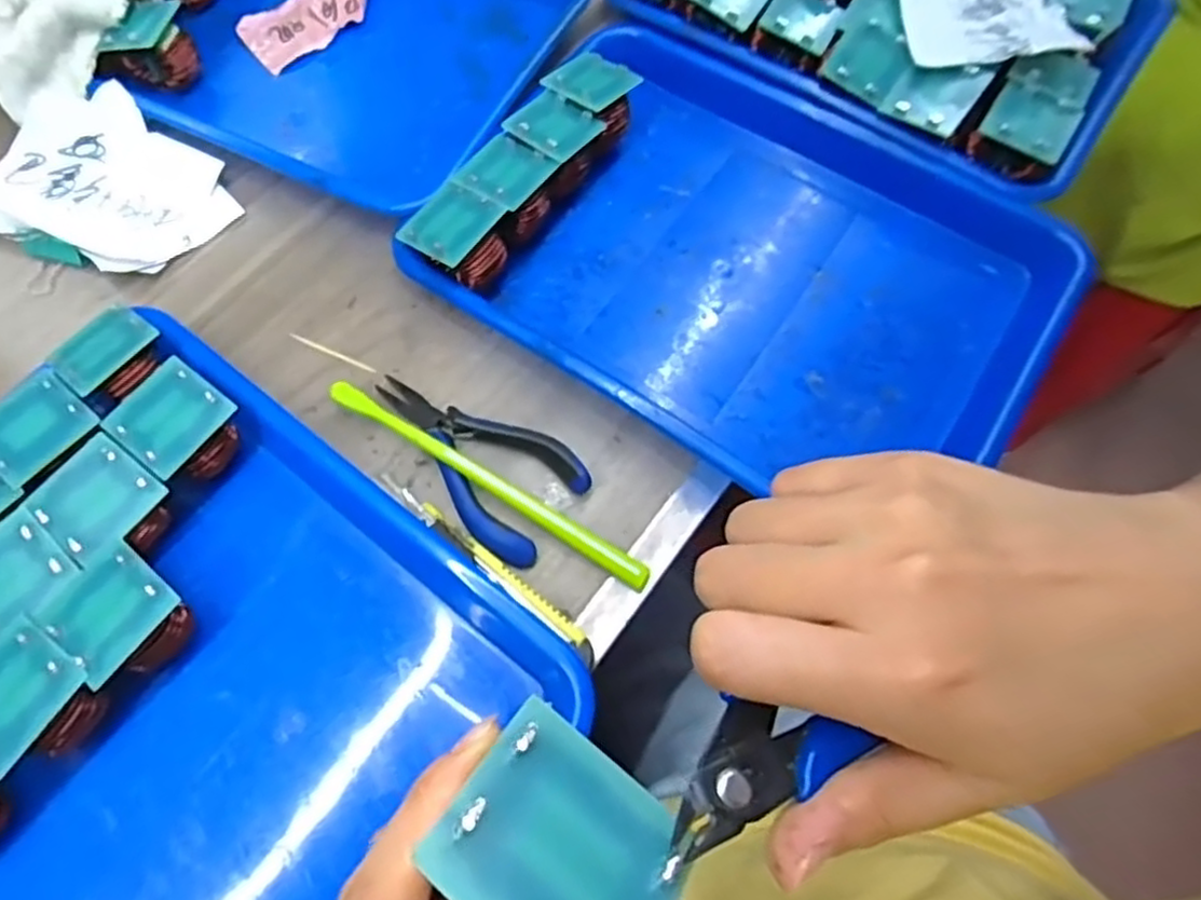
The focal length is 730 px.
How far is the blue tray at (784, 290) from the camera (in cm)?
42.2
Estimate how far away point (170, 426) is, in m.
0.347
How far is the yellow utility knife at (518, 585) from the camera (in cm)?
35.6
